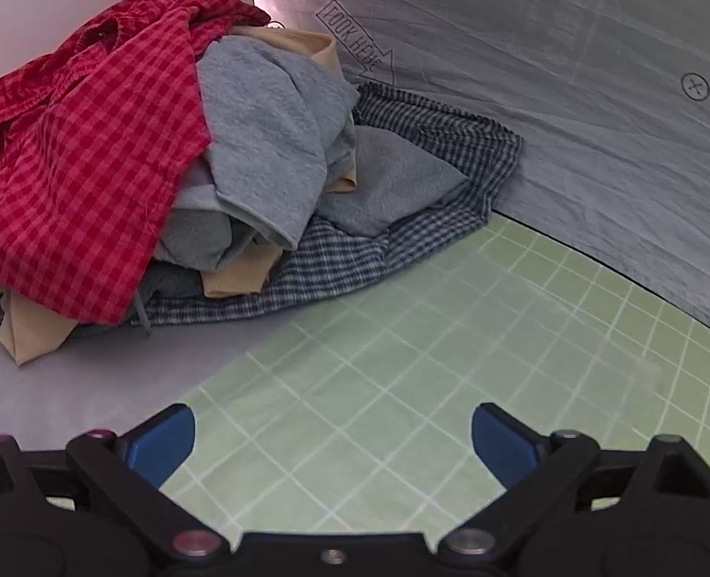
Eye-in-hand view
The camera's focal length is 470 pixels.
is the camera less than 20 centimetres away from the green grid mat at (453,359)
Answer yes or no. No
I'm wondering how far the green grid mat at (453,359) is from the grey garment at (276,133). Answer in a sentence. The green grid mat at (453,359) lies at a distance from the grey garment at (276,133) of about 20.7 centimetres.
How far away from the viewer does the grey printed sheet at (609,77) sit? Answer in a sentence. Looking through the camera, the grey printed sheet at (609,77) is about 37.2 centimetres away.
Which has more distance from the camera: the grey garment at (276,133) or pixel (82,474)? Answer in a sentence. In terms of distance to the camera, between pixel (82,474) and the grey garment at (276,133) the larger belongs to the grey garment at (276,133).
Now find how far the grey printed sheet at (609,77) is from pixel (494,329). Answer in a sentence. The distance separating pixel (494,329) and the grey printed sheet at (609,77) is roughly 27.3 centimetres.
